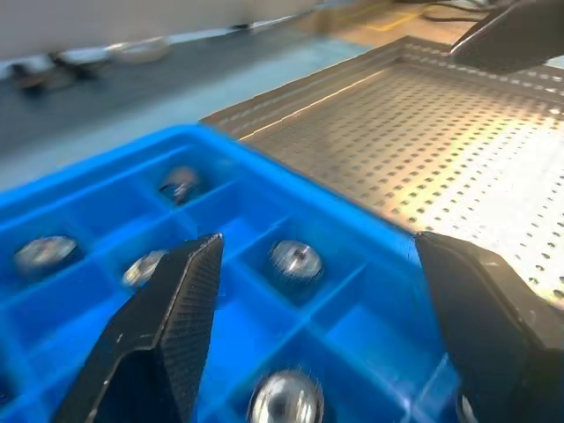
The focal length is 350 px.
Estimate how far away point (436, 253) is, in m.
0.091
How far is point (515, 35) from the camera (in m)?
0.150
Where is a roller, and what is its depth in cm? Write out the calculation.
Location: (296, 260)
Endpoints: (270, 260), (322, 260)
Span in pixels = 322 − 270 = 52 px
Actual span ≈ 3.1 cm
Depth = focal length × actual span / span in pixels = 350 × 3.1 / 52 = 20.9 cm
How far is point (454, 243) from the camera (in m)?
0.087
